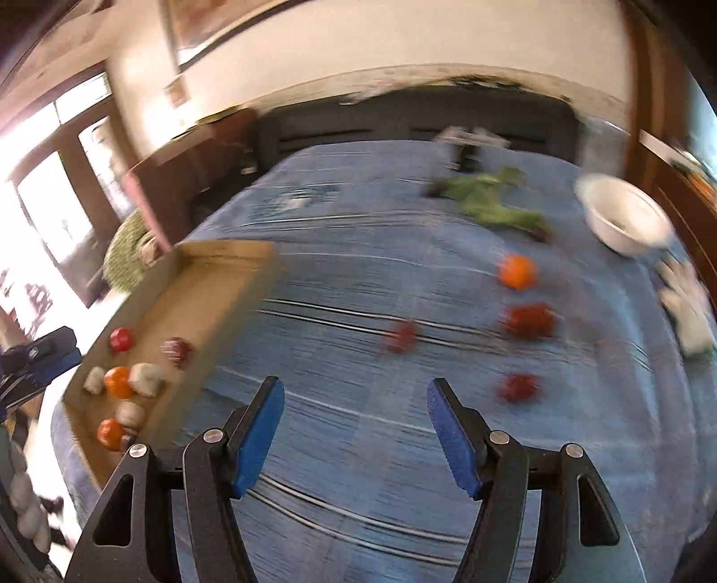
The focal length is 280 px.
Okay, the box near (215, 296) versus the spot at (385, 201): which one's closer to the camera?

the box near (215, 296)

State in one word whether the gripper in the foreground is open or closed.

Open

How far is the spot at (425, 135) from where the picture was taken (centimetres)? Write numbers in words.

one hundred three centimetres

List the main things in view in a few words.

Gripper, cardboard box, small round items, white bowl, green leafy item, blue tablecloth

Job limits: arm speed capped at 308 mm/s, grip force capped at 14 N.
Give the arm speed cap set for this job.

308 mm/s

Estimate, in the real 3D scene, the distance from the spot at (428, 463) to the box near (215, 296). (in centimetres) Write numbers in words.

twenty-seven centimetres

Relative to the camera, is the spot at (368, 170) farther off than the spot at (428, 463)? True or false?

true

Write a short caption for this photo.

Robot gripper over a blue cloth-covered table

